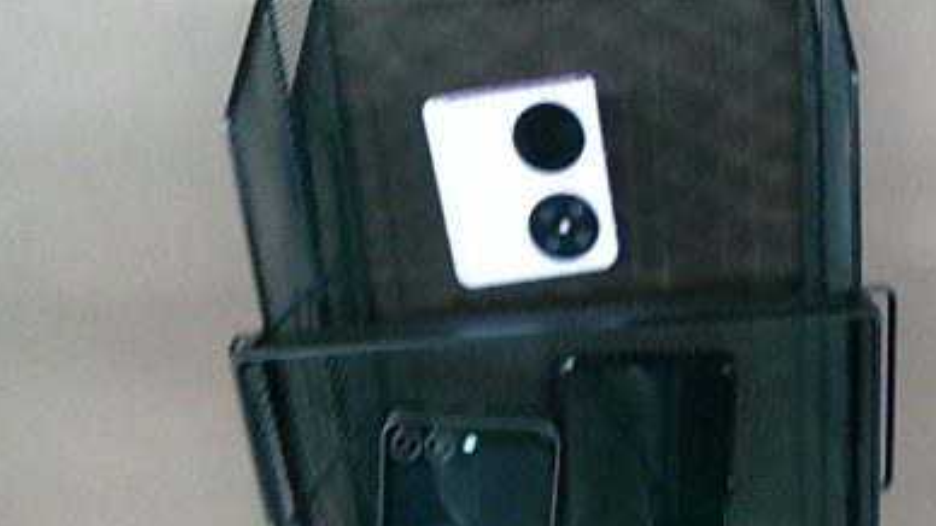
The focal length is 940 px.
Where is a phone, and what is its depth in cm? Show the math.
Position in the image: (642, 418)
Endpoints: (565, 522), (724, 522)
Span in the image = 724 - 565 = 159 px
Actual span ≈ 6.7 cm
Distance = focal length · actual span / span in the image = 940 · 6.7 / 159 = 39.6 cm
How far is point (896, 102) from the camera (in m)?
0.473
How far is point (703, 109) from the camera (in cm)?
47.4
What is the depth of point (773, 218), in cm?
48.9
